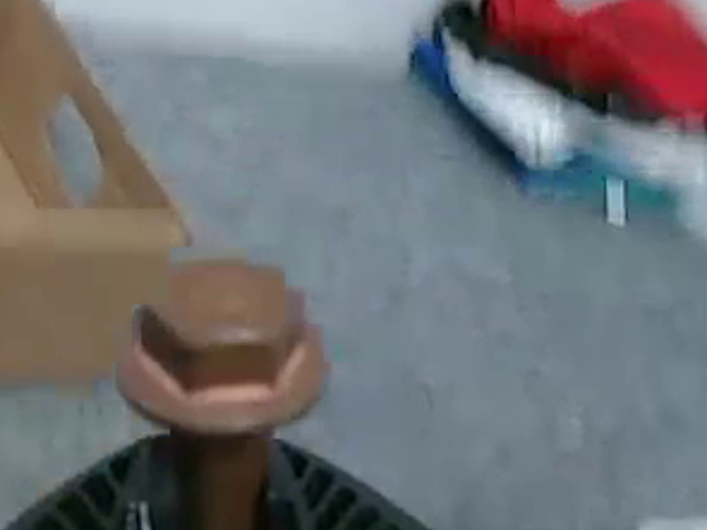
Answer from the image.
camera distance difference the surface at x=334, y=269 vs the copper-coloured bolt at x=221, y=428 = 38.5 centimetres.
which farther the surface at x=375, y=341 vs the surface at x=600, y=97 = The surface at x=600, y=97.
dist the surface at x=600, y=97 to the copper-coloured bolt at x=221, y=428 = 60.1 centimetres.
